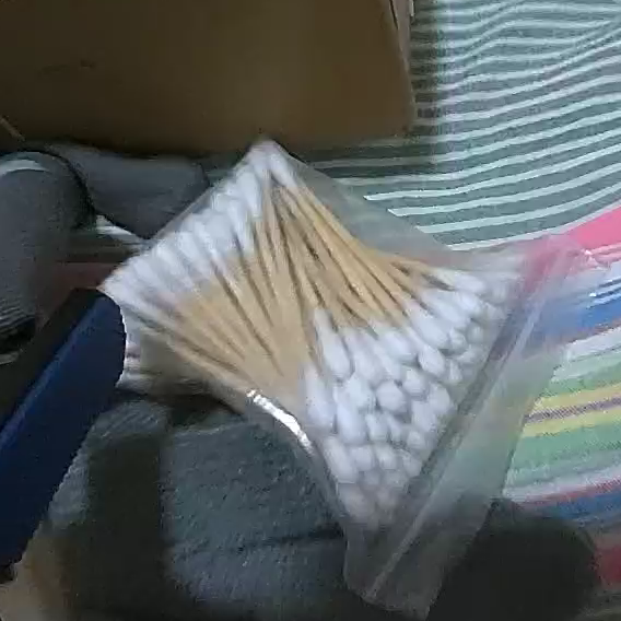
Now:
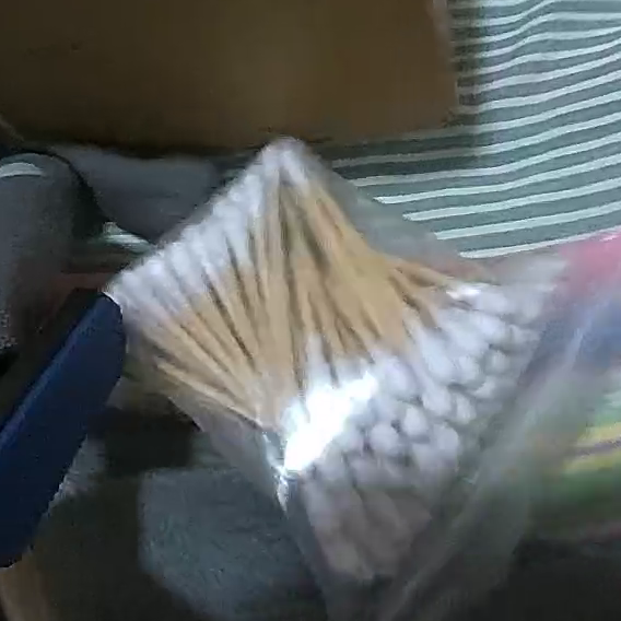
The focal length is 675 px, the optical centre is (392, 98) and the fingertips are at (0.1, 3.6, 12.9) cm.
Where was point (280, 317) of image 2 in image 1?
[286, 296]
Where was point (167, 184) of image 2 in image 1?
[161, 182]
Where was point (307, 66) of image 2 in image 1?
[286, 82]
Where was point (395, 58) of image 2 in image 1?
[363, 76]
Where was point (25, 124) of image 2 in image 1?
[25, 124]
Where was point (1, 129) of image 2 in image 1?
[3, 129]
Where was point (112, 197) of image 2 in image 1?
[108, 194]
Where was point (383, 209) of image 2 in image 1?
[368, 205]
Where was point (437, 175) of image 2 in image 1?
[399, 179]
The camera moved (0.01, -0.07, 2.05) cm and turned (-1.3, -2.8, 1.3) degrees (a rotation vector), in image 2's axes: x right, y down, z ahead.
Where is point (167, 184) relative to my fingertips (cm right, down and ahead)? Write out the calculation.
In image 1: (161, 182)
Lens distortion: too large to triangulate
Depth by eye ≈ 14.9 cm
Right of the camera ≈ -5.2 cm
Down from the camera ≈ 2.0 cm
From the fingertips = (right, down, depth) − fingertips = (-5.2, 2.0, 14.9) − (0.1, 3.6, 12.9) = (-5.3, -1.6, 2.0) cm
Between the fingers? no
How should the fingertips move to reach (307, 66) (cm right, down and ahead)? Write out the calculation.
In image 1: (286, 82)
Lens distortion: small
With the camera's turn undone = (286, 82) rotated by (1.3, 2.8, -1.3) degrees = (319, 69)
Shift in x = 319 − 307 = 12 px
Pixels from centre = 319 − 392 = -73 px
Depth = (focal length × move right − pixels from centre × move ahead) ÷ shift = (675 × 0.01 − (-73) × 2.05) ÷ 12 = (6.75 − (-149.65)) ÷ 12 = 156.4 ÷ 12 = 13.0 cm
Right of the camera = (x − centre x) × depth ÷ focal length = (307 − 392) × 13.0 ÷ 675 = -1.6 cm
Down from the camera = (y − centre y) × depth ÷ focal length = (66 − 98) × 13.0 ÷ 675 = -0.6 cm
From the fingertips = (right, down, depth) − fingertips = (-1.6, -0.6, 13.0) − (0.1, 3.6, 12.9) = (-1.7, -4.2, 0.1) cm
Between the fingers? no
